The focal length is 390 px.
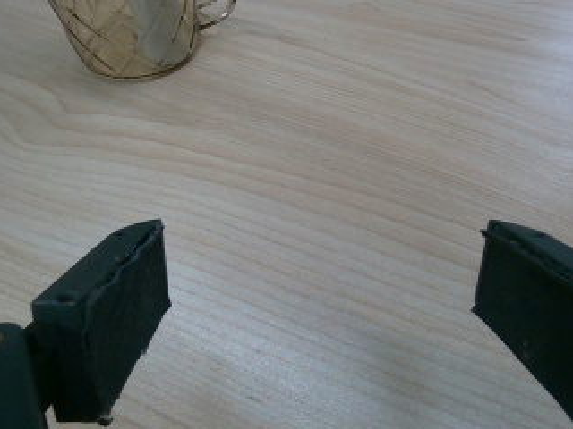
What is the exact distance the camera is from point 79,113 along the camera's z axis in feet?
0.66

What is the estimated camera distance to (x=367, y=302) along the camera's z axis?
14.2 cm

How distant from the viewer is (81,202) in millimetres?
168

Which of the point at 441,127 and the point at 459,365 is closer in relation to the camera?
the point at 459,365

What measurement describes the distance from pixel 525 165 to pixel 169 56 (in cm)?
18.9

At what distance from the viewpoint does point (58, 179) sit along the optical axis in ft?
0.57

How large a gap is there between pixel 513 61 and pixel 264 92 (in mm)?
148

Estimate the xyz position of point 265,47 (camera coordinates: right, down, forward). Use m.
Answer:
(-0.012, -0.101, 0.233)

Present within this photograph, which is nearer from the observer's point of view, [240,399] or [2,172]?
[240,399]

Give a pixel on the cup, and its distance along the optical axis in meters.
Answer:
(136,34), 0.195 meters

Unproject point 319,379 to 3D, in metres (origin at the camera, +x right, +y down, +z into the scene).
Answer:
(0.011, 0.054, 0.127)

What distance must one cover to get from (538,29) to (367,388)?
25.1cm

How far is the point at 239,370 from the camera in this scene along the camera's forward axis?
129mm

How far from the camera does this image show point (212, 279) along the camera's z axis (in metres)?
0.15

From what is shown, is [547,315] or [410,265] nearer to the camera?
[547,315]

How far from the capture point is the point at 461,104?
20.4 centimetres

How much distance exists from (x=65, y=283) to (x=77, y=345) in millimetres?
11

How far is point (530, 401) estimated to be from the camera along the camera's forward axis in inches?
4.83
